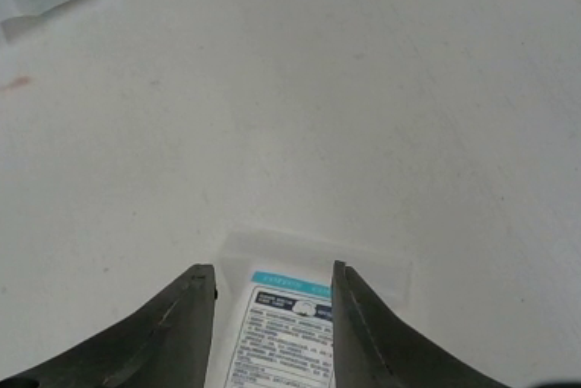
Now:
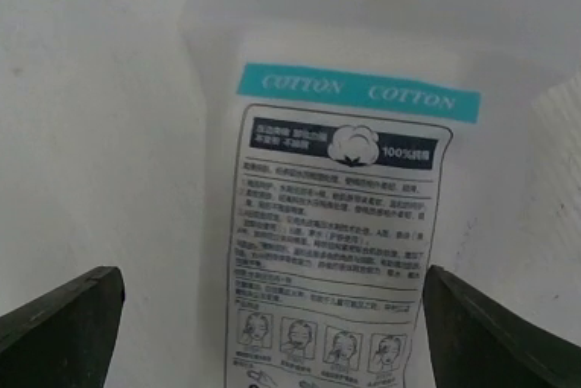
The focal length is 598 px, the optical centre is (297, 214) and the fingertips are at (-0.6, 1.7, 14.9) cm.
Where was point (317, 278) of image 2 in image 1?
[278, 369]
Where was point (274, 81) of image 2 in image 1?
[269, 278]
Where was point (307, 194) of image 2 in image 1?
[280, 326]
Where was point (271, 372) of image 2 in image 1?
out of view
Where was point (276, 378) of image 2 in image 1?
out of view
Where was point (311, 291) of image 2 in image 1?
[273, 376]
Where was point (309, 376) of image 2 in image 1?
out of view
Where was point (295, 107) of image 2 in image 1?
[279, 289]
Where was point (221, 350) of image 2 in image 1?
out of view
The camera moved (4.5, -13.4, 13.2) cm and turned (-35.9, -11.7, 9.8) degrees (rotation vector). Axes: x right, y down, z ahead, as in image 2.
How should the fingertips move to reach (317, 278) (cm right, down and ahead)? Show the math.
Match in image 1: (278, 369)
Lens distortion: small
Corrected for the turn = (278, 369) rotated by (35.9, 11.7, -9.8) degrees = (401, -31)
Shift in y = -31 - 278 = -309 px
Pixels from centre = -31 - 214 = -245 px
Depth = (focal length * move down - pixels from centre * move ahead) / shift = (598 * (-13.4) - (-245) * 13.2) / (-309) = (-8013.2 - (-3234)) / (-309) = -4779.2 / (-309) = 15.5 cm
Right of the camera = (x - centre x) * depth / focal length = (317 - 297) * 15.5 / 598 = 0.5 cm
Down from the camera = (y - centre y) * depth / focal length = (278 - 214) * 15.5 / 598 = 1.7 cm
From the fingertips = (right, down, depth) - fingertips = (0.5, 1.7, 15.5) - (-0.6, 1.7, 14.9) = (1.1, 0.0, 0.6) cm
Between the fingers? yes
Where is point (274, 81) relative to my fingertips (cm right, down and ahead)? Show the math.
Match in image 1: (269, 278)
Lens distortion: small
Corrected for the turn = (269, 278) rotated by (35.9, 11.7, -9.8) degrees = (377, -137)
Shift in y = -137 - 81 = -218 px
Pixels from centre = -137 - 214 = -351 px
Depth = (focal length * move down - pixels from centre * move ahead) / shift = (598 * (-13.4) - (-351) * 13.2) / (-218) = (-8013.2 - (-4633.2)) / (-218) = -3380 / (-218) = 15.5 cm
Right of the camera = (x - centre x) * depth / focal length = (274 - 297) * 15.5 / 598 = -0.6 cm
Down from the camera = (y - centre y) * depth / focal length = (81 - 214) * 15.5 / 598 = -3.4 cm
From the fingertips = (right, down, depth) - fingertips = (-0.6, -3.4, 15.5) - (-0.6, 1.7, 14.9) = (0.0, -5.1, 0.6) cm
Between the fingers? no
